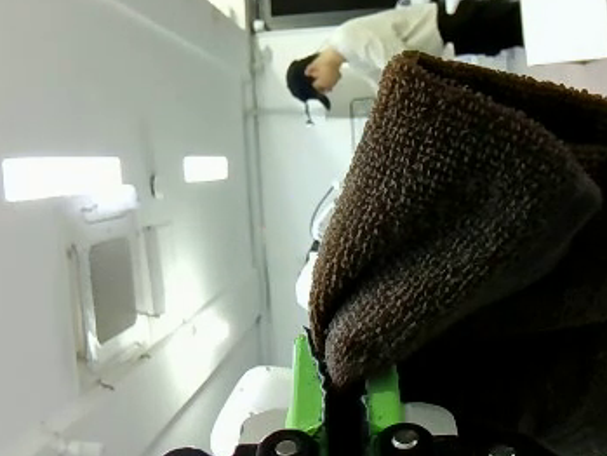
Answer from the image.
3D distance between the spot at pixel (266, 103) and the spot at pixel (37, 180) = 3.16 meters
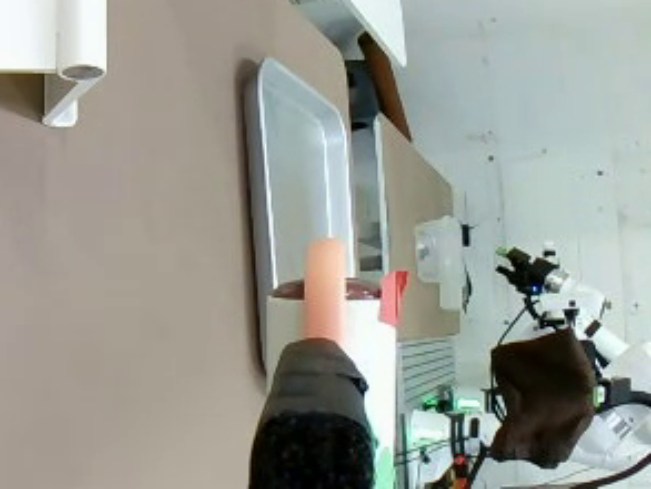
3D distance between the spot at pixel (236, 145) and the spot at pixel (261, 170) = 0.03 meters
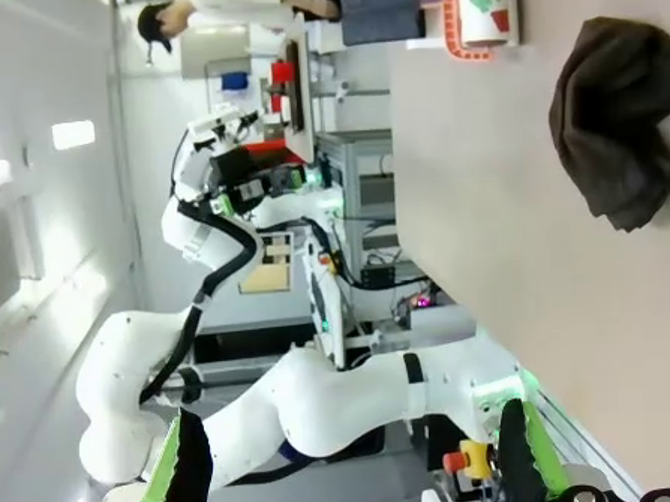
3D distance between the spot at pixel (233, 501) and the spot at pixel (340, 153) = 2.77 meters
